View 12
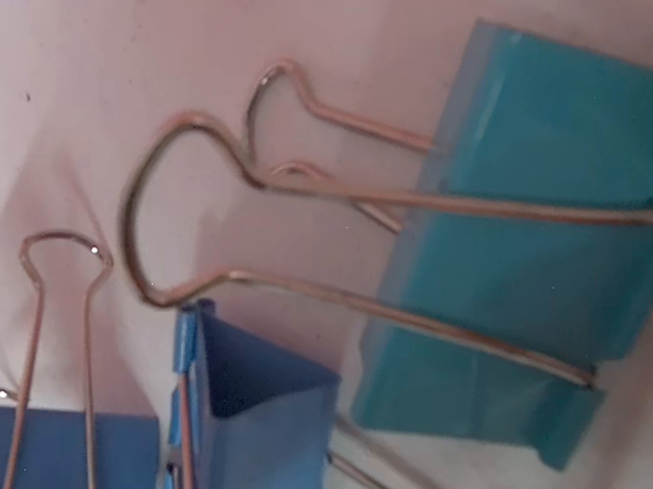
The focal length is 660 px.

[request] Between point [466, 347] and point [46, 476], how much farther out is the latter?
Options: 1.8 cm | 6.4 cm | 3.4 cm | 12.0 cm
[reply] 3.4 cm
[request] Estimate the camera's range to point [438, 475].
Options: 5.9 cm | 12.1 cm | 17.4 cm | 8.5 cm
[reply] 12.1 cm
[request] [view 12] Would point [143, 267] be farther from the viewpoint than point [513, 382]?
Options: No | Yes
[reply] Yes
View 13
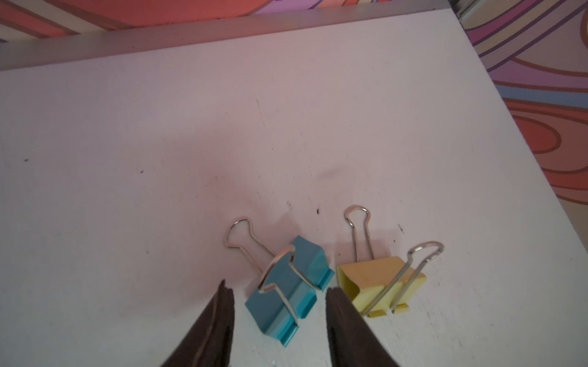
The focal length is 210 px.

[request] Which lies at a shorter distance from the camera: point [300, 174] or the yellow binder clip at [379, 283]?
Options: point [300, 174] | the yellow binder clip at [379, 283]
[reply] the yellow binder clip at [379, 283]
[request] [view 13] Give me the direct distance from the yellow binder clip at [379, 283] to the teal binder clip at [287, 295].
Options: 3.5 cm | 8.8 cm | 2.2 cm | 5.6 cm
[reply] 5.6 cm
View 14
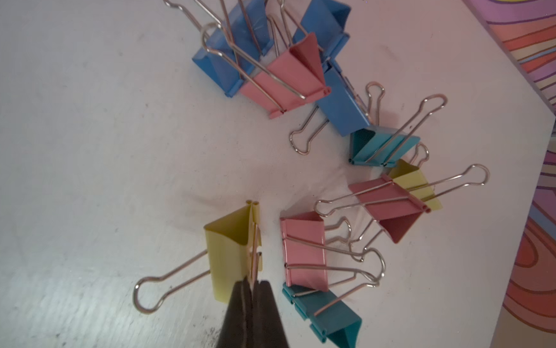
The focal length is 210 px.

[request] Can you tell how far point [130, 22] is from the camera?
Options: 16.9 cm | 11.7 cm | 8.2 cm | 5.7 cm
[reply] 11.7 cm
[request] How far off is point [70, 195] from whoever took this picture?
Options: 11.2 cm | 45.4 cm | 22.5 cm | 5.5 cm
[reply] 11.2 cm
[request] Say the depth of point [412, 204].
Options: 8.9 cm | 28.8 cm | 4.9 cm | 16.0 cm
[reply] 16.0 cm
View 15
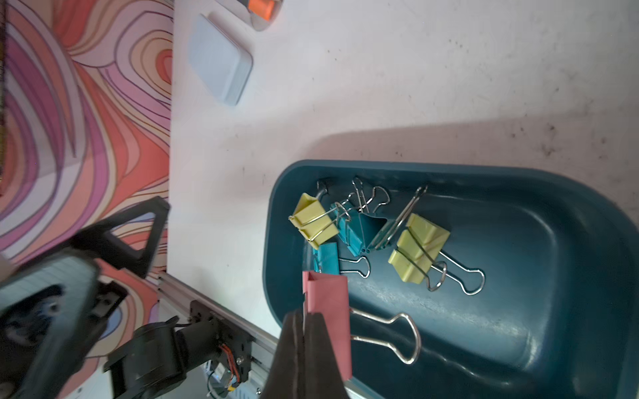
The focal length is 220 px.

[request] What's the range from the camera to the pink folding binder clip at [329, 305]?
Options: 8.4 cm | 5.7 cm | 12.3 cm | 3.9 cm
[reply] 12.3 cm
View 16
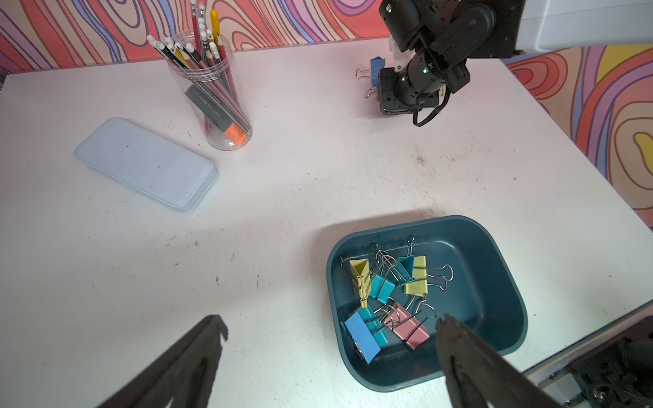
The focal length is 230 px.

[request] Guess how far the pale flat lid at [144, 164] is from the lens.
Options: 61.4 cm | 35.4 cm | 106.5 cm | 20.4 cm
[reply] 35.4 cm
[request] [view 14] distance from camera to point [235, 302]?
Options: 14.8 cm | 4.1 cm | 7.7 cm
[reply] 7.7 cm
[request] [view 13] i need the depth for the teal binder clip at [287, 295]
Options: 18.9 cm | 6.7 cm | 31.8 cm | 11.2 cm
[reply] 11.2 cm
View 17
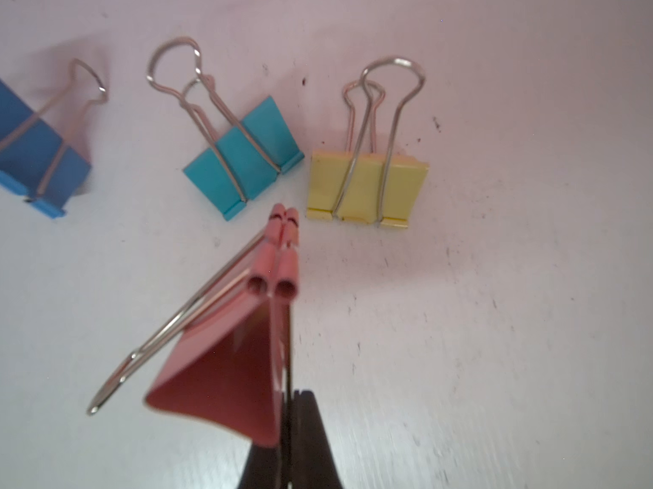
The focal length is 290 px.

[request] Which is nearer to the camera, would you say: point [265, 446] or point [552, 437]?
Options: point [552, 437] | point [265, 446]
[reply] point [265, 446]
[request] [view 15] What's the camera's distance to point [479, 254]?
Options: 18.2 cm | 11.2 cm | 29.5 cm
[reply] 18.2 cm
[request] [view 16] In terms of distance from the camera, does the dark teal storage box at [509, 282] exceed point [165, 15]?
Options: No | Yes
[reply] No
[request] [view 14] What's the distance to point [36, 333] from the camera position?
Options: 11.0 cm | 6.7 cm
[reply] 11.0 cm
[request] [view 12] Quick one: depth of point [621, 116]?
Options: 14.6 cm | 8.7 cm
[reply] 8.7 cm
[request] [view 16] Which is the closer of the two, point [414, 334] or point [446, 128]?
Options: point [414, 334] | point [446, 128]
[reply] point [414, 334]
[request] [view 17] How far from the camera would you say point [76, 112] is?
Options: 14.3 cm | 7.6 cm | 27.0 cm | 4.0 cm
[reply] 14.3 cm
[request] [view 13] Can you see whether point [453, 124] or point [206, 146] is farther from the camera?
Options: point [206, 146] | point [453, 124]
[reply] point [453, 124]
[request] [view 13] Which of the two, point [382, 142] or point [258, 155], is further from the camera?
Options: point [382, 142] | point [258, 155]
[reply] point [382, 142]
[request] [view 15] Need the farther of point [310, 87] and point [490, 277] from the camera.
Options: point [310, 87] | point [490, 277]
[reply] point [310, 87]
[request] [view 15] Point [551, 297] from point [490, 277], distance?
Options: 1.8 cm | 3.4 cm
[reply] 3.4 cm
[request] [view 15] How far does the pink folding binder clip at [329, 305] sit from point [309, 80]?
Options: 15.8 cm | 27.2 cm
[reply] 27.2 cm
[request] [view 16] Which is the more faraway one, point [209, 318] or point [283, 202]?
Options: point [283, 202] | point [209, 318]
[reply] point [283, 202]
